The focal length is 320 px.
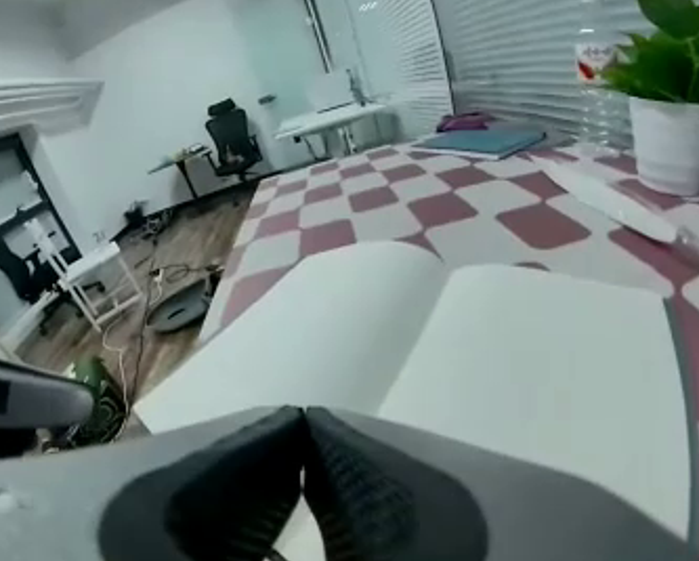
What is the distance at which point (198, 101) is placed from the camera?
3152 millimetres

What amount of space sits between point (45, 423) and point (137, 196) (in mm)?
4523

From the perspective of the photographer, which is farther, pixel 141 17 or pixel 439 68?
pixel 141 17

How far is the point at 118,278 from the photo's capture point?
7.882ft

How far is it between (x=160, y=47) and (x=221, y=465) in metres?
4.405

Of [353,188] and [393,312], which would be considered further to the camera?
[353,188]

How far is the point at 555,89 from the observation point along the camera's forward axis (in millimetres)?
493

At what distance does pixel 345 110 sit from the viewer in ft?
5.975

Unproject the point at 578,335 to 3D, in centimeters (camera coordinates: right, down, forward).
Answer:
(12.9, 3.2, 16.2)

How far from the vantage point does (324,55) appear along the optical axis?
3.096m

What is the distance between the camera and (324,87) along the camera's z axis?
2064 millimetres

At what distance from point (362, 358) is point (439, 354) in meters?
0.047

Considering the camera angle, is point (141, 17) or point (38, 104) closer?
point (38, 104)

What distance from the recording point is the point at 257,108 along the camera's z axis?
3.316m

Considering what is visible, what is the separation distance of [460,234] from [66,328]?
280.2 cm

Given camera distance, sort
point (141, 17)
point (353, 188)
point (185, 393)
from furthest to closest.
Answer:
point (141, 17) → point (353, 188) → point (185, 393)

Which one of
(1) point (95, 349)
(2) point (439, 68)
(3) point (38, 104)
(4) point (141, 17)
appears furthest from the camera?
(4) point (141, 17)

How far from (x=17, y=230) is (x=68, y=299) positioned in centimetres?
117.2

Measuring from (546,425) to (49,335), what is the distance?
2997mm

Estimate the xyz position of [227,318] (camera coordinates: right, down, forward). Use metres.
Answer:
(-0.106, 0.035, 0.266)

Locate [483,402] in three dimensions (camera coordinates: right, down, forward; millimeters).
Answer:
(64, 58, 144)

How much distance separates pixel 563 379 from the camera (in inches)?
5.64

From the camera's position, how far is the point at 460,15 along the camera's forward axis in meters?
0.649
